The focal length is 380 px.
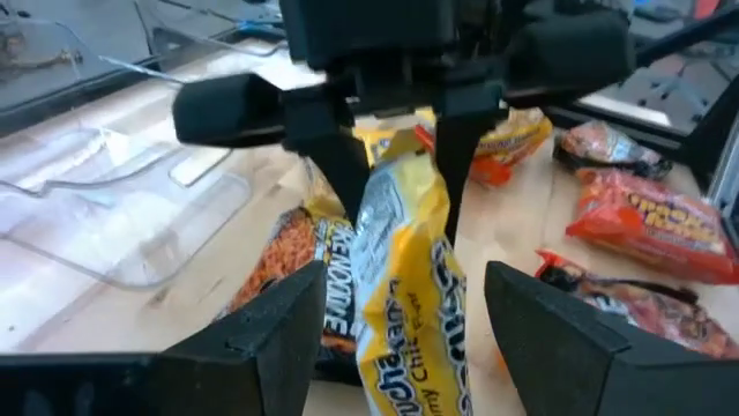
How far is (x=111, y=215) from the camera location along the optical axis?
0.322 metres

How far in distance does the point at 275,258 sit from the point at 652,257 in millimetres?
337

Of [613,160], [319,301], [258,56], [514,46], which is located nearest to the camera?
[319,301]

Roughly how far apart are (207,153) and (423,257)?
361 millimetres

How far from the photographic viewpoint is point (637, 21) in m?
0.852

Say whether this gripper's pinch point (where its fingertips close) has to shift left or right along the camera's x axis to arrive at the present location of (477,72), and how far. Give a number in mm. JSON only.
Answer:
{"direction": "right", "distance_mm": 34}

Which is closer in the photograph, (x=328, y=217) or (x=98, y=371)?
(x=98, y=371)

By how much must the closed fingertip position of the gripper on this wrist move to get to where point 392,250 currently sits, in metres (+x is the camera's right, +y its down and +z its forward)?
(-0.004, -0.007, 0.003)

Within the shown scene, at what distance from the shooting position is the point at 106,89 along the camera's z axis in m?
0.472

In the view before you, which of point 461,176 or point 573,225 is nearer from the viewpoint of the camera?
point 461,176

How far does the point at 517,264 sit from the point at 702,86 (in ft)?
13.613

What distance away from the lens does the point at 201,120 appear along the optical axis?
0.156 meters

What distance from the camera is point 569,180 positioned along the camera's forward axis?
1.472 ft

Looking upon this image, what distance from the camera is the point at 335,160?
0.164m

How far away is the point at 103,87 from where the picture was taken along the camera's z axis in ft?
1.556

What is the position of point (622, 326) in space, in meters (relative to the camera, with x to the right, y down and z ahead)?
(0.045, 0.021, 0.067)

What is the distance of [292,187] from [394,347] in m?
0.287

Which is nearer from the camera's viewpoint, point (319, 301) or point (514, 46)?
point (319, 301)

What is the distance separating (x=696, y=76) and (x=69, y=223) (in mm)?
4555

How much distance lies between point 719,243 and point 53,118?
694 mm

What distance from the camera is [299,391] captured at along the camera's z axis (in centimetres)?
8.2

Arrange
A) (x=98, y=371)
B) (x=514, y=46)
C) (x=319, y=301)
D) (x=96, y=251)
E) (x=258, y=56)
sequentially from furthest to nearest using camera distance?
(x=258, y=56) → (x=96, y=251) → (x=514, y=46) → (x=319, y=301) → (x=98, y=371)

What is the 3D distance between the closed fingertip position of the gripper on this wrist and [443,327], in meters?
0.020

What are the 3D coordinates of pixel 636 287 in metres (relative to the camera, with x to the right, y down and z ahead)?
(0.171, 0.049, 0.240)

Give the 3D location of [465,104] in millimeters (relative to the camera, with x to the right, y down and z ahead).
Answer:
(38, -43, 151)

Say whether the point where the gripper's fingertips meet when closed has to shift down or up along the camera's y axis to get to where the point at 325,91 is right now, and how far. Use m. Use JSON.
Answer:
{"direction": "up", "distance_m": 0.070}

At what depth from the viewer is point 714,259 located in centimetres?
32.5
